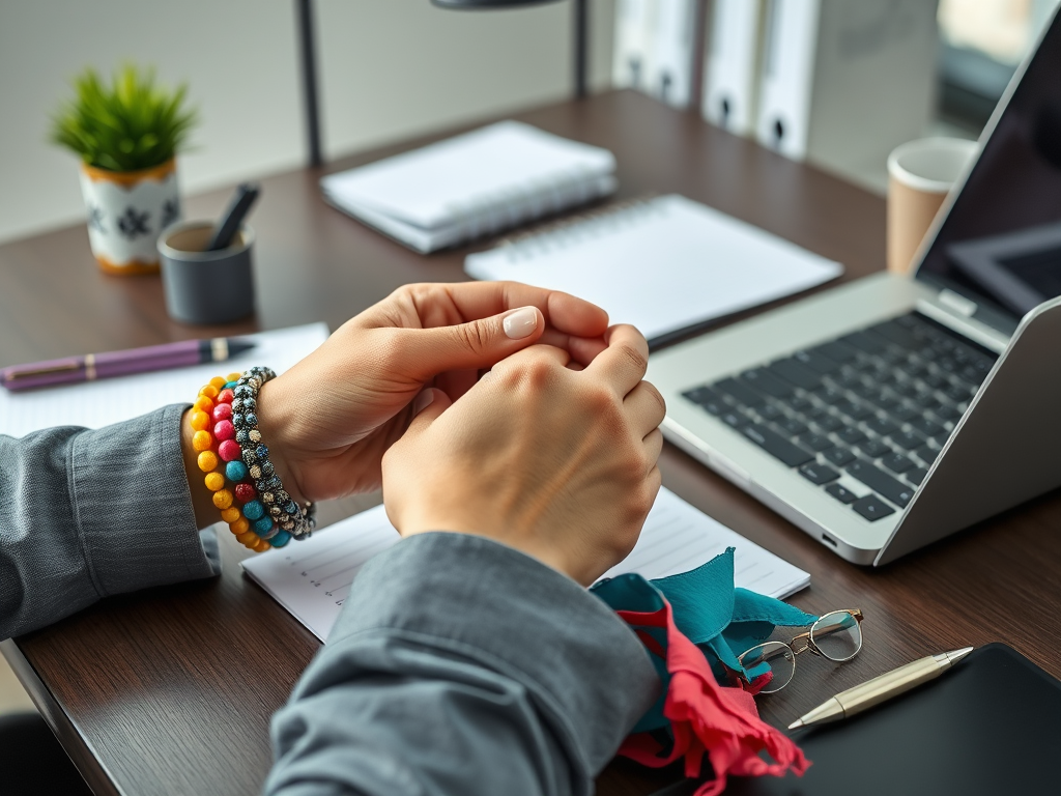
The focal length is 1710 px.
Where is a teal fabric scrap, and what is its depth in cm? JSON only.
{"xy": [701, 618], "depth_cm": 66.5}
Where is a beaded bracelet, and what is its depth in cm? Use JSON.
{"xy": [237, 471], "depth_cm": 72.3}
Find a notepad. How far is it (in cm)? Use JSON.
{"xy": [370, 535], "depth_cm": 75.6}
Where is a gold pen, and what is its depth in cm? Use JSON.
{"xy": [882, 689], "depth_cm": 64.9}
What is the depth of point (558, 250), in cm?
100.4
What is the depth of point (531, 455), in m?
0.664
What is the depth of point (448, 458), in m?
0.664
